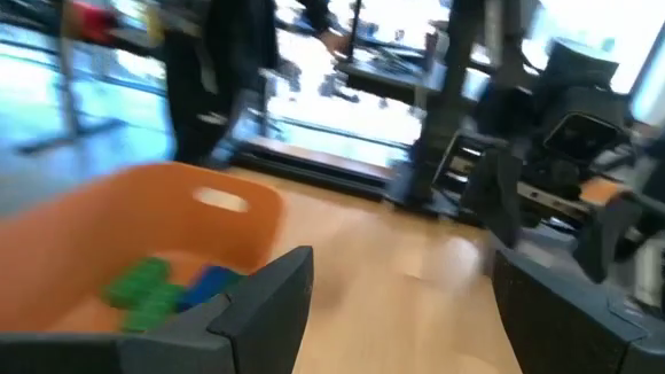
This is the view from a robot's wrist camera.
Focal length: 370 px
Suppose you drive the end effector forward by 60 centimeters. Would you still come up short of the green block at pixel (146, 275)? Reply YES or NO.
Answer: NO
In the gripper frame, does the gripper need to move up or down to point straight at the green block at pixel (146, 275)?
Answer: down
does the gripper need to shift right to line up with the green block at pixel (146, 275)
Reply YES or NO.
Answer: NO
